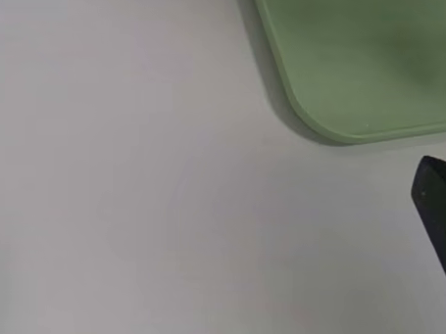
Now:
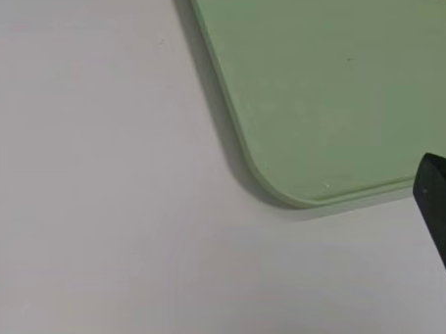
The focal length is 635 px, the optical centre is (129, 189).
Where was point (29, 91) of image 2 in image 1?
[85, 28]
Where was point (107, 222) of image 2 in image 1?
[156, 149]
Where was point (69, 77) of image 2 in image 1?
[122, 18]
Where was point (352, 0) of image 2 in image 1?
out of view
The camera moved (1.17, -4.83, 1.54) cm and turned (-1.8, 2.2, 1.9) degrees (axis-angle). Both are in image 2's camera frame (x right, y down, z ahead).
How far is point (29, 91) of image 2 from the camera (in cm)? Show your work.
Same point in image 1: (85, 28)
Lens distortion: small
Corrected for the turn = (85, 28) rotated by (1.8, -2.2, -1.9) degrees = (54, 8)
Disparity in y = 8 − 91 = -83 px
Pixels from centre = 8 − 189 = -181 px
Depth = (focal length × move down − pixels from centre × move ahead) / disparity = (635 × (-4.83) − (-181) × 1.54) / (-83) = (-3067.05 − (-278.74)) / (-83) = -2788.31 / (-83) = 33.6 cm
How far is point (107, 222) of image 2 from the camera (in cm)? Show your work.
Same point in image 1: (156, 149)
Lens distortion: small
Corrected for the turn = (156, 149) rotated by (1.8, -2.2, -1.9) degrees = (130, 128)
Disparity in y = 128 − 222 = -94 px
Pixels from centre = 128 − 189 = -61 px
Depth = (focal length × move down − pixels from centre × move ahead) / disparity = (635 × (-4.83) − (-61) × 1.54) / (-94) = (-3067.05 − (-93.94)) / (-94) = -2973.11 / (-94) = 31.6 cm
